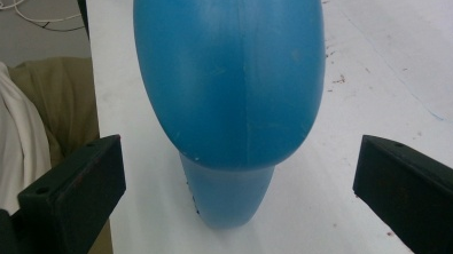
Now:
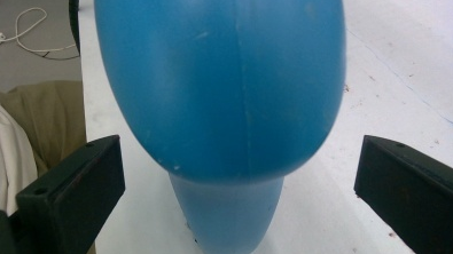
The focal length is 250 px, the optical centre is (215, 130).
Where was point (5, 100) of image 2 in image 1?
[14, 75]
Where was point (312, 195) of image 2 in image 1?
[302, 176]
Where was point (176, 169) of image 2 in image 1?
[196, 160]
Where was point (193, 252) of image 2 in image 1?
[194, 222]
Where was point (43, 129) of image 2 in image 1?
[52, 105]
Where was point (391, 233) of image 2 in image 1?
[368, 213]
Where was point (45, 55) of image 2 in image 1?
[45, 25]
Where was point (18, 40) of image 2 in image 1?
[17, 8]
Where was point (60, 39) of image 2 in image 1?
[60, 9]
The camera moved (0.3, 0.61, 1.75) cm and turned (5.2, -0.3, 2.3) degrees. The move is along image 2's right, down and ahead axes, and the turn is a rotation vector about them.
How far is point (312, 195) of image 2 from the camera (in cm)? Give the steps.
Match in image 1: (302, 176)
Lens distortion: small
With the camera's turn undone = (302, 176) rotated by (-5.2, 0.3, -2.3) degrees = (308, 196)
Shift in x = 308 − 312 = -4 px, too small to triangulate
Estimated depth ≈ 18.8 cm
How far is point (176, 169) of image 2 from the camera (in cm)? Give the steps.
Match in image 1: (196, 160)
Lens distortion: small
With the camera's turn undone = (196, 160) rotated by (-5.2, 0.3, -2.3) degrees = (199, 184)
Shift in x = 199 − 176 = 23 px
Pixels from centre = 199 − 215 = -16 px
Depth = (focal length × move right − pixels from centre × move ahead) ÷ shift = (250 × 0.3 − (-16) × 1.75) ÷ 23 = (75 − (-28)) ÷ 23 = 103 ÷ 23 = 4.5 cm
